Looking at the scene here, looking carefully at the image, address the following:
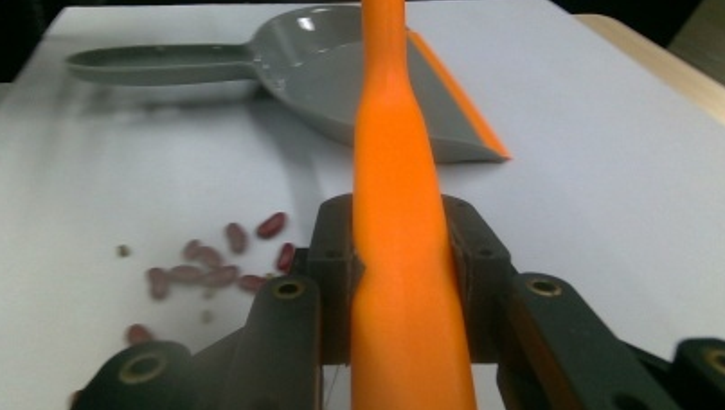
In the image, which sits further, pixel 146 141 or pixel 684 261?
pixel 146 141

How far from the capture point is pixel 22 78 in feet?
0.896

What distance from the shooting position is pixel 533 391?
0.063 m

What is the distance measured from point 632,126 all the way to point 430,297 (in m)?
0.284

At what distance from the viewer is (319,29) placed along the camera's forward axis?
31.1 cm

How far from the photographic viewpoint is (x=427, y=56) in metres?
0.322

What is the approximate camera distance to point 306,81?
28.6cm

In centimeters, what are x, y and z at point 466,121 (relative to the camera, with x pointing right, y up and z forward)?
(6.9, 5.6, 26.0)

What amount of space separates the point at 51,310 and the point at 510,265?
18.2 centimetres

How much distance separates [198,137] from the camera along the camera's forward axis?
9.50 inches

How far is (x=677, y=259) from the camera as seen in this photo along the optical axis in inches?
7.84

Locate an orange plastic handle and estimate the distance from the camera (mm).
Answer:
(402, 213), 86 mm

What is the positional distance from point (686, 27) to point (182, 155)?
155.7cm

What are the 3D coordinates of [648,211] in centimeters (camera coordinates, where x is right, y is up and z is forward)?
(16.3, -0.4, 22.2)

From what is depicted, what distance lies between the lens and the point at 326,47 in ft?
1.040

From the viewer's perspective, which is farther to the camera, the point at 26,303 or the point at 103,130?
the point at 103,130

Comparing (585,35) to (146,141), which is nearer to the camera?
(146,141)

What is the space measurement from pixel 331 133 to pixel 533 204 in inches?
4.84
